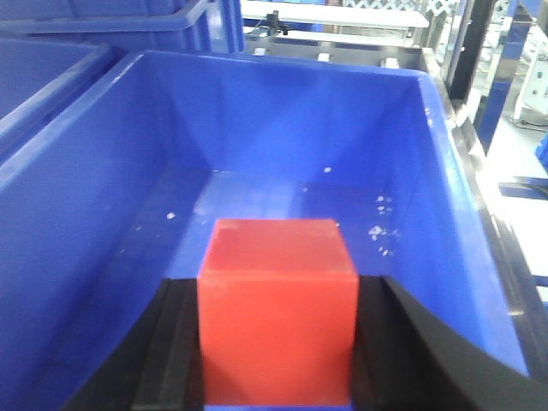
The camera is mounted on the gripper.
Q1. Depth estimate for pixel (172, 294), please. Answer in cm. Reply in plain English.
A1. It's about 10.0 centimeters away.

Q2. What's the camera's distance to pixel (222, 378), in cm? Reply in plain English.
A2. Around 7.5 centimeters.

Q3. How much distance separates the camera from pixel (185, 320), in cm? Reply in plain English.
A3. Somewhere near 9.1 centimeters.

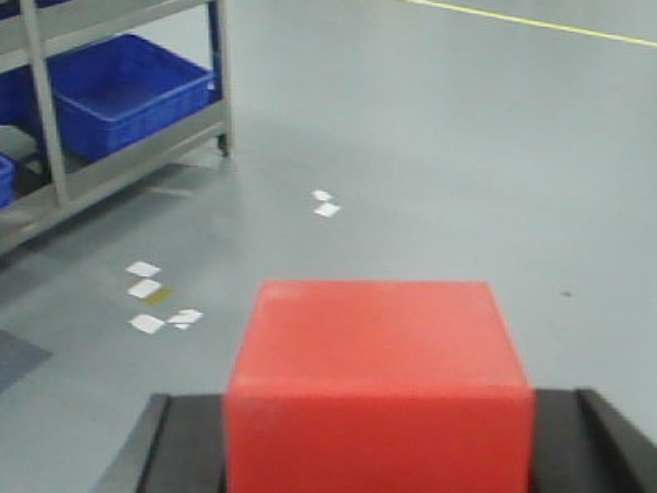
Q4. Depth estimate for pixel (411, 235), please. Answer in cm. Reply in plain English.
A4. It's about 206.3 centimeters away.

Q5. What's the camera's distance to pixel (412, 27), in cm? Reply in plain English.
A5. Around 355.7 centimeters.

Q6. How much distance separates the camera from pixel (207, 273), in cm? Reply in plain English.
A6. Somewhere near 191.7 centimeters.

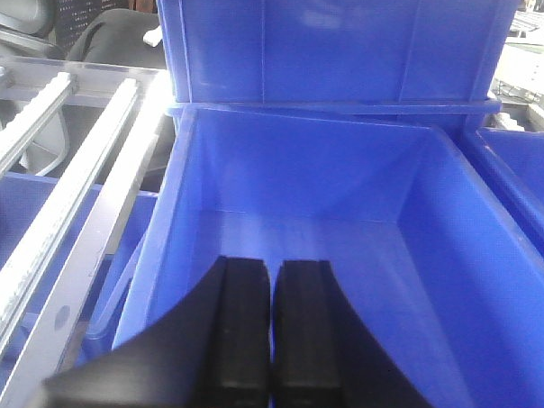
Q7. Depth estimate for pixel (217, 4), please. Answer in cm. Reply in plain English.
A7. It's about 51.8 centimeters away.

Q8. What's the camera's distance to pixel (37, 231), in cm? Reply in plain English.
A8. Around 60.5 centimeters.

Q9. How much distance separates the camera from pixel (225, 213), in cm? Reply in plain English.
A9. Somewhere near 66.7 centimeters.

